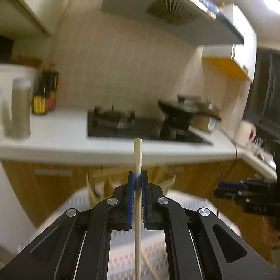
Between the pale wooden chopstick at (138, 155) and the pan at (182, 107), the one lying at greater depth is the pan.
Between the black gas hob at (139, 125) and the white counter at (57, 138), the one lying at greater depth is the black gas hob.
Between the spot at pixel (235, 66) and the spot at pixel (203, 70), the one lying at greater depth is the spot at pixel (203, 70).
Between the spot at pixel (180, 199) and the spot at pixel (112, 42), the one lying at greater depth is the spot at pixel (112, 42).
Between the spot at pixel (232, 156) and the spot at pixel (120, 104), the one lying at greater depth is the spot at pixel (120, 104).
